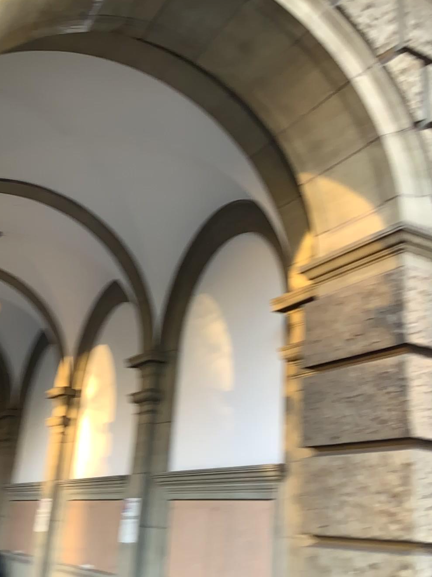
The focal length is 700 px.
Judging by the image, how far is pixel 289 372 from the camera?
4844mm

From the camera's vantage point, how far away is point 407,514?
11.9 ft

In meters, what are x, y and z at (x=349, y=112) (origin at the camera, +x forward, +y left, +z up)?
(4.48, -0.87, 1.15)

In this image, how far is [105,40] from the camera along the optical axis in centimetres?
439

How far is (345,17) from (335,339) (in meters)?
2.06

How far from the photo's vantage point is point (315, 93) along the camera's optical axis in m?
4.57

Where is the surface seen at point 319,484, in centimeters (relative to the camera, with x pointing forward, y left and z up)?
(432, -63, -119)

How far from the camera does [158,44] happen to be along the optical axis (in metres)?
4.63

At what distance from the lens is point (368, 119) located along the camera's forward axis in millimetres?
4355

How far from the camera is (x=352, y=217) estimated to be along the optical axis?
4607 mm

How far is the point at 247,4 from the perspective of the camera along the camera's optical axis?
13.9 feet

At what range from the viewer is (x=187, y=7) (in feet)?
14.1

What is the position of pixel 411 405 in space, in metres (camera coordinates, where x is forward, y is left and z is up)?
(3.75, -1.04, -0.62)
